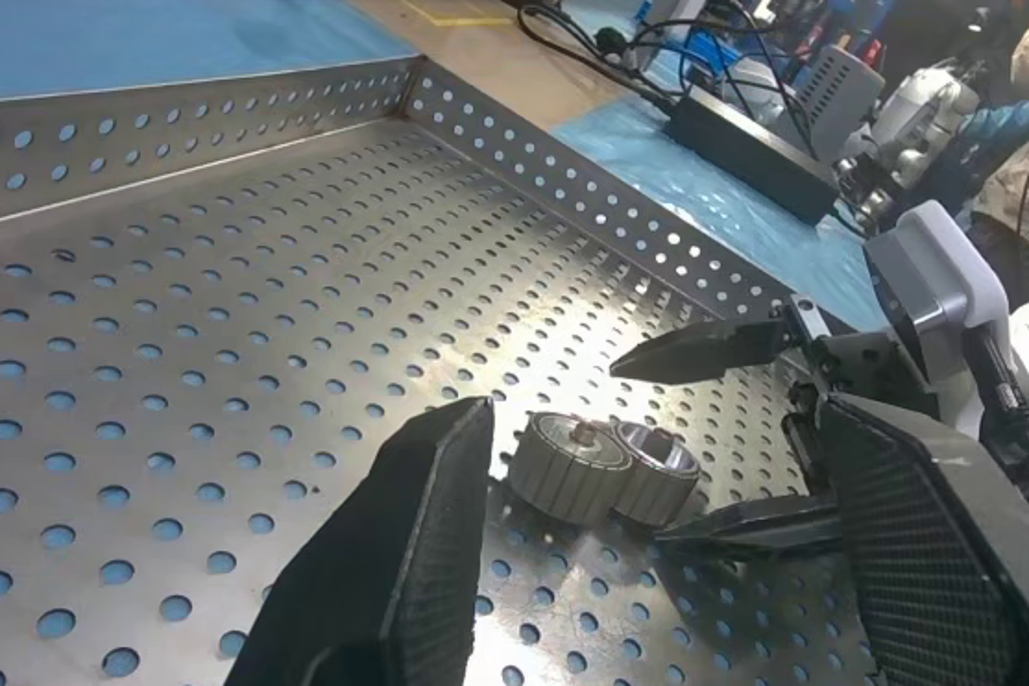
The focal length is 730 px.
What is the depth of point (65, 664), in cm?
13.7
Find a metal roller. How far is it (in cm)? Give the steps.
Pixel: (569, 466)
Endpoints: (519, 446), (622, 492)
Size in pixels = sqrt((622 - 519)^2 + (492 - 446)^2) = 113 px
Actual size ≈ 3.6 cm
Distance = focal length * actual size / size in pixels = 730 * 3.6 / 113 = 23.3 cm
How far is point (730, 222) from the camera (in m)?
0.625
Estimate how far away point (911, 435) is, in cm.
8.2
